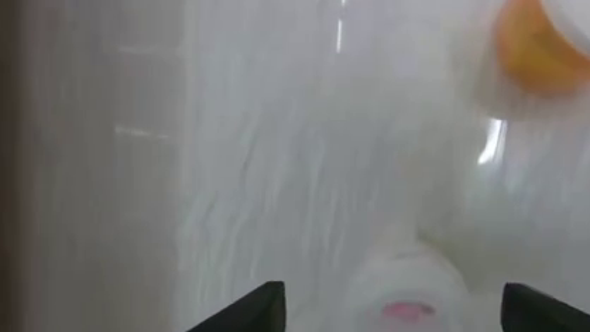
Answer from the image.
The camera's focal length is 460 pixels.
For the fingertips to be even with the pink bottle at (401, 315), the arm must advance 0.06 meters.
